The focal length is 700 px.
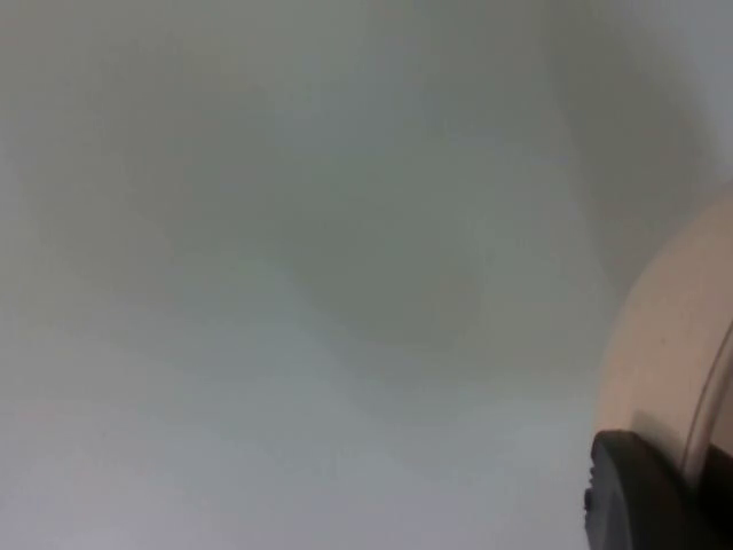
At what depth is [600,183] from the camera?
0.244 meters

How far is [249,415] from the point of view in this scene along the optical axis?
0.244 meters

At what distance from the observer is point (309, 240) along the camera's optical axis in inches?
9.39

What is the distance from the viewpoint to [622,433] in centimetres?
14.2

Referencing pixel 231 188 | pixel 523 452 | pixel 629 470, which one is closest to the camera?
pixel 629 470

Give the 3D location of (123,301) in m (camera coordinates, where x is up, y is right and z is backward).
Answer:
(-0.005, -0.083, -0.235)

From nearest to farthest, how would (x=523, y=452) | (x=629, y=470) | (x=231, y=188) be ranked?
(x=629, y=470) < (x=231, y=188) < (x=523, y=452)

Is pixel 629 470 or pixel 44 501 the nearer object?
pixel 629 470

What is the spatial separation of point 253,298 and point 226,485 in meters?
0.067

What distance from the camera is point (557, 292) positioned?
0.248 meters

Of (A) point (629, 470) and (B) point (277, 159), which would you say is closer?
(A) point (629, 470)

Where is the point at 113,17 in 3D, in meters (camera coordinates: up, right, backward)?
(0.085, -0.081, -0.224)

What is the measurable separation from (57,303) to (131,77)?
7.7cm

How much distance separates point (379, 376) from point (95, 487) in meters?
0.104

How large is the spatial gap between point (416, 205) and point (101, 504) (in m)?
0.149

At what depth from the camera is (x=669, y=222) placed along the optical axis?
249mm

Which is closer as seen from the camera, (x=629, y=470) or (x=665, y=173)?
(x=629, y=470)

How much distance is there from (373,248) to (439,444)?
74 mm

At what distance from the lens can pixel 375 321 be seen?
9.61 inches

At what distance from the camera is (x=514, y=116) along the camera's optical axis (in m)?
0.239

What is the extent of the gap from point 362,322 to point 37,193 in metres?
0.114

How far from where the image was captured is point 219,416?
0.244 m

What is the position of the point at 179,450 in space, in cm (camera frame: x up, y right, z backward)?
(-5.6, -6.6, -24.4)
